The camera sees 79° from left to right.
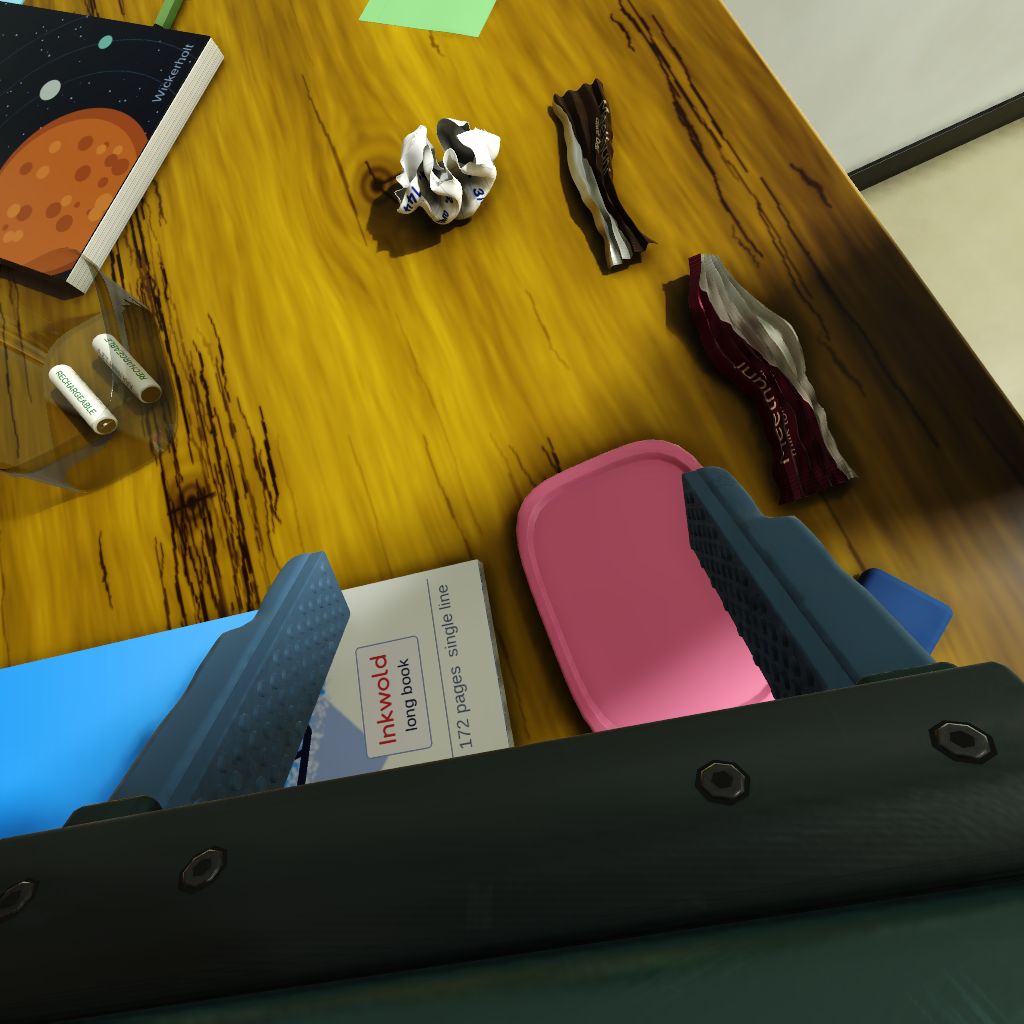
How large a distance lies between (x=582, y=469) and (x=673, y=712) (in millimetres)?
89

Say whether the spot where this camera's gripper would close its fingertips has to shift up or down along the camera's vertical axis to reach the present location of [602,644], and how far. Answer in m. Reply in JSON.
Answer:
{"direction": "down", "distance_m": 0.037}

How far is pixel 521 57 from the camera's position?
0.964 feet

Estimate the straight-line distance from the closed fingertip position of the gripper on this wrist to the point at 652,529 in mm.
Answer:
82

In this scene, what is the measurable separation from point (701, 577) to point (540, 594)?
5.6cm

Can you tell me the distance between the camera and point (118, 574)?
0.268 meters

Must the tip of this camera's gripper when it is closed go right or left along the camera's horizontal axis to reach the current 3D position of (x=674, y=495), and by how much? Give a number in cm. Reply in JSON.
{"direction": "right", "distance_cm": 5.9}

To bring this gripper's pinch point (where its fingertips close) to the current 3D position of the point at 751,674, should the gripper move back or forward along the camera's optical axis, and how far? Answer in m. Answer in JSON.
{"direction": "forward", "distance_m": 0.046}

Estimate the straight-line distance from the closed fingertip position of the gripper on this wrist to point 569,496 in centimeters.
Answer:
7.9

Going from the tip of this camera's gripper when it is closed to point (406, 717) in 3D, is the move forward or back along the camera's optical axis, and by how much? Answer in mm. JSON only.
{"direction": "forward", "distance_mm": 66}

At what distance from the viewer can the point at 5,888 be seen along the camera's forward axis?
0.208ft

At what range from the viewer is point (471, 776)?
6.2cm

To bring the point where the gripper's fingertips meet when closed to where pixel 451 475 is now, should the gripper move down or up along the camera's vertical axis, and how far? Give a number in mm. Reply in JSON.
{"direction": "up", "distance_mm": 23}

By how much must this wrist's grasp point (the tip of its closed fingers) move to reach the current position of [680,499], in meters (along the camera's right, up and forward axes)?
(0.061, 0.013, 0.065)

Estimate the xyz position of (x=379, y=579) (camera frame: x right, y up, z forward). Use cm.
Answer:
(-5.2, -2.7, 24.2)

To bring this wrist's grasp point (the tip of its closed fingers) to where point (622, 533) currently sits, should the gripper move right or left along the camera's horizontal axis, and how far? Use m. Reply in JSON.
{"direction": "right", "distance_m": 0.041}

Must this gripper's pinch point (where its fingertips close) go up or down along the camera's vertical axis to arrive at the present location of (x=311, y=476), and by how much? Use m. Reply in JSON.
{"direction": "up", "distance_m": 0.024}

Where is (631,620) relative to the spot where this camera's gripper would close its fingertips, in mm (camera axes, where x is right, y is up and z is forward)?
(42, -29, 58)

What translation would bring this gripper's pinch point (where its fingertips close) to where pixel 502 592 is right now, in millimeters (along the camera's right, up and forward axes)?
(-2, -22, 78)

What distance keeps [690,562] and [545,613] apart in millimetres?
53
